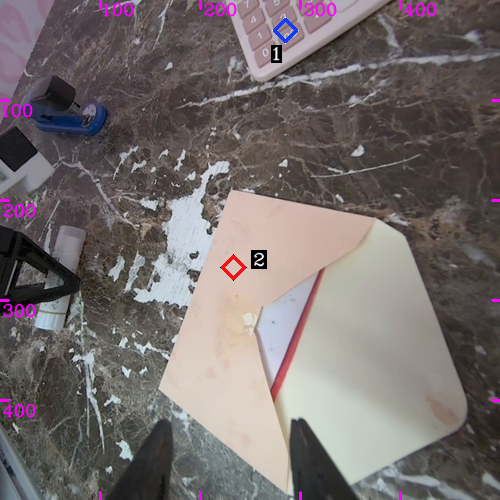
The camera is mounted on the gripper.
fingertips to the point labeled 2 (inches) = 4.9
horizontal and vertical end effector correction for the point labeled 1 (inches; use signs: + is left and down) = [-1.9, -5.3]
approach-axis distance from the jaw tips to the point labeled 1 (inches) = 8.3
